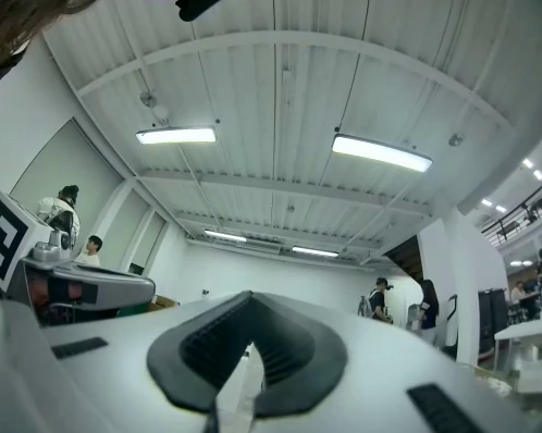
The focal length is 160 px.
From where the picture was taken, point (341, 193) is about two hundred thirty-nine centimetres away.
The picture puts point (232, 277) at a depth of four hundred eighty-two centimetres.
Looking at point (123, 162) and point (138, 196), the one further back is point (138, 196).
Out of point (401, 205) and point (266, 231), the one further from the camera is point (266, 231).
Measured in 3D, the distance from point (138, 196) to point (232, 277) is three hundred forty-six centimetres.
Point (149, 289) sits fifteen centimetres from the camera.
